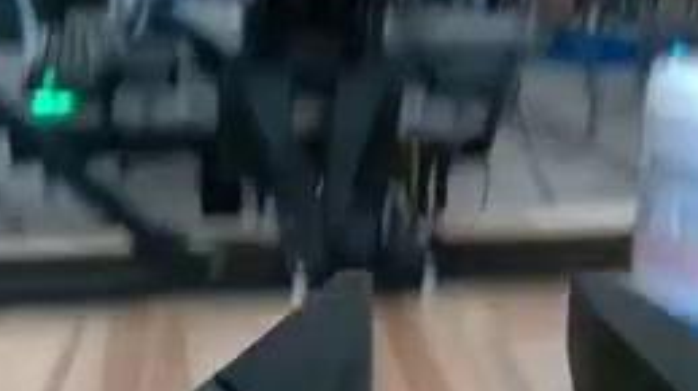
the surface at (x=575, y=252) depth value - 30.9 inches
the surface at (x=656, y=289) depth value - 21.6 inches
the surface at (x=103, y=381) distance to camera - 23.6 inches
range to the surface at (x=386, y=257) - 29.4 inches
